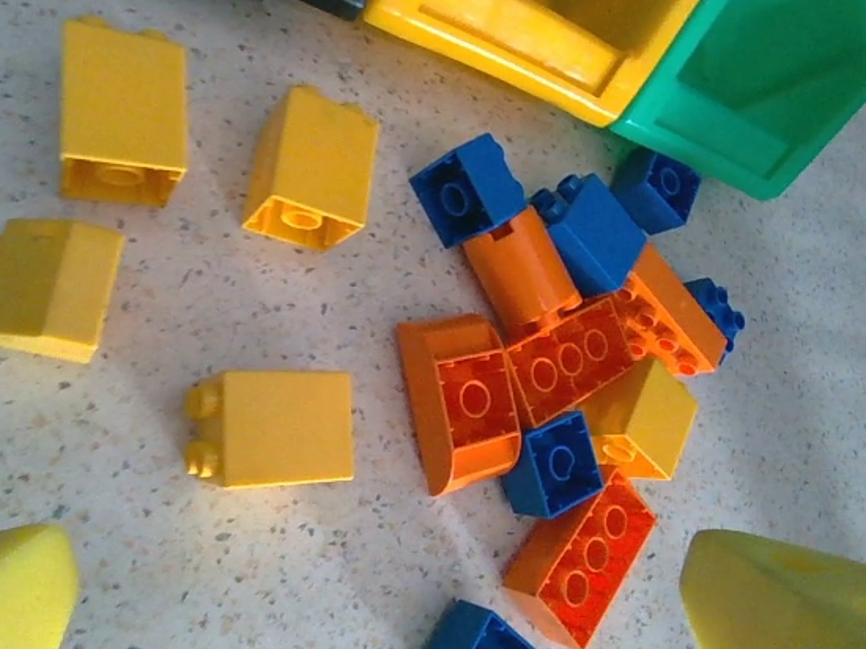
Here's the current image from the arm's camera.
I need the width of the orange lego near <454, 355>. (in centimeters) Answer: 3.6
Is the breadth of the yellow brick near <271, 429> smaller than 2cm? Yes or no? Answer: No.
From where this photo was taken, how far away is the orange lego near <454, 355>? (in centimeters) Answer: 21.5
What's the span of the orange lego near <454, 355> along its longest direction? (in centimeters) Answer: 5.9
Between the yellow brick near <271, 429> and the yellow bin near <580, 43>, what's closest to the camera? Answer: yellow brick
